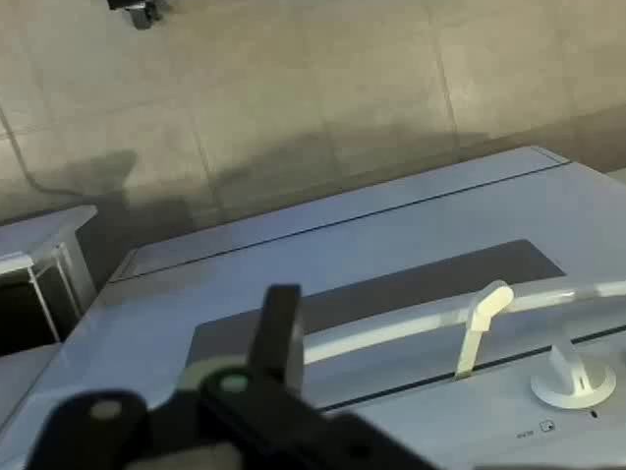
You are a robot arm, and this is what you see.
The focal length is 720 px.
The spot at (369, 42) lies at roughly 1.231 m from the camera.
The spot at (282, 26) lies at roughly 1.223 m from the camera.
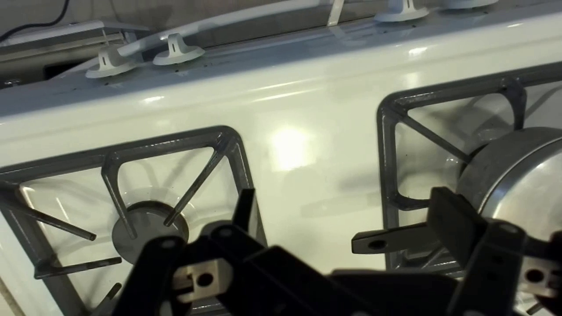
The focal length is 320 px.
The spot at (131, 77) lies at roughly 0.346 m from the camera.
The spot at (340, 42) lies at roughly 0.332 m from the camera.
